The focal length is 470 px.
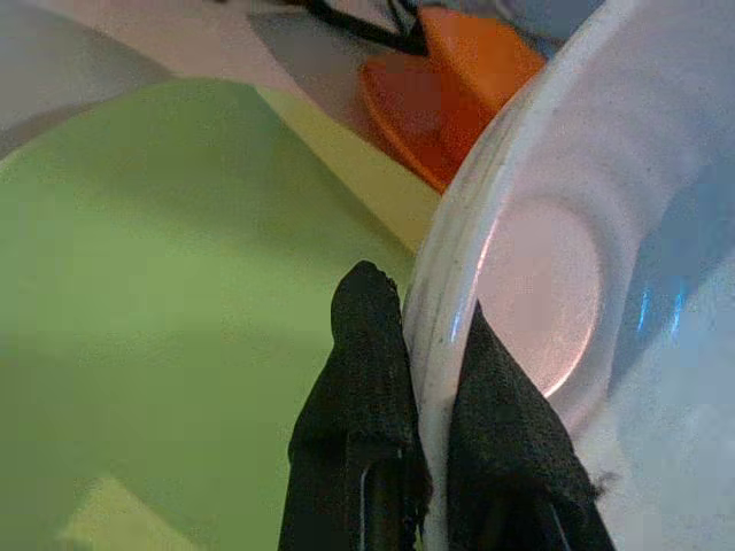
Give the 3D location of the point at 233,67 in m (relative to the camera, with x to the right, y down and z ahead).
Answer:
(-0.071, -0.110, 0.241)

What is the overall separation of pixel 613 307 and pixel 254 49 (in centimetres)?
23.1

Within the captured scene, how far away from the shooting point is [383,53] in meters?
0.339

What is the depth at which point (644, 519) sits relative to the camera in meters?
0.139

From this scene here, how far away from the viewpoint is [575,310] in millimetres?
135

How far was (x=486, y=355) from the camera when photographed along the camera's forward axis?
6.6 centimetres

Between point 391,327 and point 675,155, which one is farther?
point 675,155

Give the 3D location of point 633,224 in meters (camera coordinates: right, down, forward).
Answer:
(0.075, -0.015, 0.131)

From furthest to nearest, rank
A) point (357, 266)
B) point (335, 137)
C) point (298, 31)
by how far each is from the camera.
point (298, 31) → point (335, 137) → point (357, 266)

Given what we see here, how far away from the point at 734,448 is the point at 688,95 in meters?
0.107

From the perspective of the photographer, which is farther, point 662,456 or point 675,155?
point 662,456

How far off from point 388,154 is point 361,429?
212 millimetres

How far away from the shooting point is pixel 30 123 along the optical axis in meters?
0.159

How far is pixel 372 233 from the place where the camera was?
208 mm

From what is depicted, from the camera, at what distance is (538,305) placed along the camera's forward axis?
0.413 feet

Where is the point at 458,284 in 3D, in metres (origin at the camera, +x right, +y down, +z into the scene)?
(0.012, 0.001, 0.062)

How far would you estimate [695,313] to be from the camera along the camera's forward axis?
14.2 centimetres

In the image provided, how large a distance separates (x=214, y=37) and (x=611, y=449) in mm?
268

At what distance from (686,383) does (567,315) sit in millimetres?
50

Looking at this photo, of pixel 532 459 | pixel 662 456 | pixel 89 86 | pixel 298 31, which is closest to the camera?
pixel 532 459

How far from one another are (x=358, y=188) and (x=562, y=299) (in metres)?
0.118

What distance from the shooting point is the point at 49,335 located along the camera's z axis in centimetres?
11.9

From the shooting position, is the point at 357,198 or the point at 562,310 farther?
the point at 357,198
